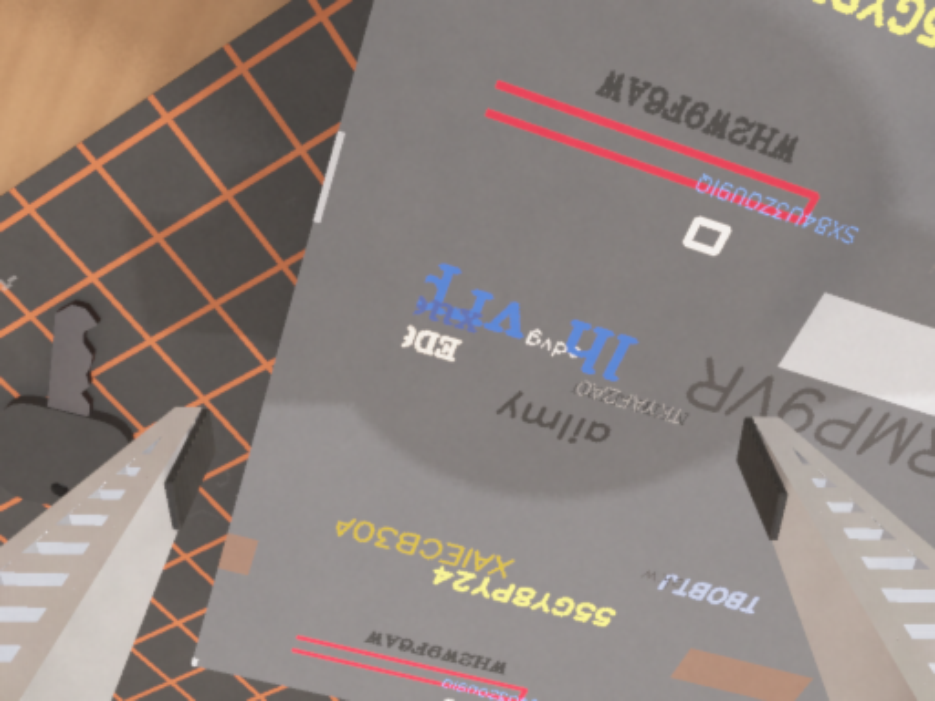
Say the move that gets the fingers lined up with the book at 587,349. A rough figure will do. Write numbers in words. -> right: twenty millimetres / up: seven millimetres
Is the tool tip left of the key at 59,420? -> no
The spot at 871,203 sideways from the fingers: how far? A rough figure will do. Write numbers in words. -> right: sixty-four millimetres
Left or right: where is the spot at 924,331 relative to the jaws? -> right
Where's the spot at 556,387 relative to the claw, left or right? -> right
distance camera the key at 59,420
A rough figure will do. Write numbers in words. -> one hundred eighty-seven millimetres
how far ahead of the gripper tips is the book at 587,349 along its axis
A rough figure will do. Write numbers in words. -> sixteen millimetres
